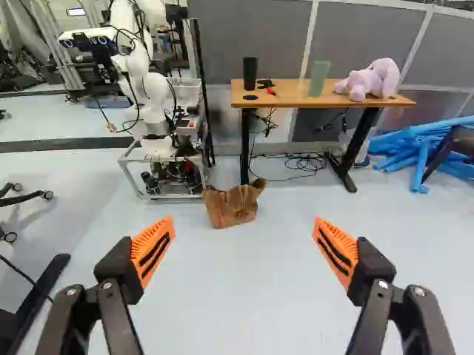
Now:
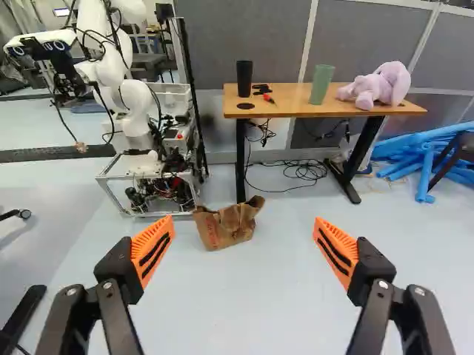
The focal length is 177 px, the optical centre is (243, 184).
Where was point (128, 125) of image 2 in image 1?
[148, 112]
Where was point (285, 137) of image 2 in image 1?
[287, 131]
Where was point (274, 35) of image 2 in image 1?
[278, 34]
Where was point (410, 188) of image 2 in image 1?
[406, 180]
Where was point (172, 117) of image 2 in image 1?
[184, 110]
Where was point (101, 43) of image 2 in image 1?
[132, 39]
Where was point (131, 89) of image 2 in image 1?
[152, 81]
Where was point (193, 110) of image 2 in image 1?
[203, 103]
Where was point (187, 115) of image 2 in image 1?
[197, 107]
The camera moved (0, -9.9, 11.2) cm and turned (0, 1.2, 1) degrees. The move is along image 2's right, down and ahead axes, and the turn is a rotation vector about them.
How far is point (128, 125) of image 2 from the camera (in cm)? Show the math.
Same point in image 1: (148, 112)
Lens distortion: small
With the camera's turn undone = (148, 112) rotated by (0, -1.2, -1) degrees = (142, 113)
Parallax in x = 142 - 128 = 14 px
Pixels from centre = 142 - 243 = -101 px
Depth = (focal length * move right - pixels from centre * move ahead) / parallax = (177 * 0 - (-101) * 11.2) / 14 = (0 - (-1131.2)) / 14 = 1131.2 / 14 = 80.8 cm
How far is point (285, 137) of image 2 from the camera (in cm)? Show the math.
Same point in image 1: (287, 131)
Lens distortion: small
With the camera's turn undone = (287, 131) rotated by (0, -1.2, -1) degrees = (282, 131)
Parallax in y = 131 - 137 = -6 px, too small to triangulate
Estimated depth: about 159.8 cm
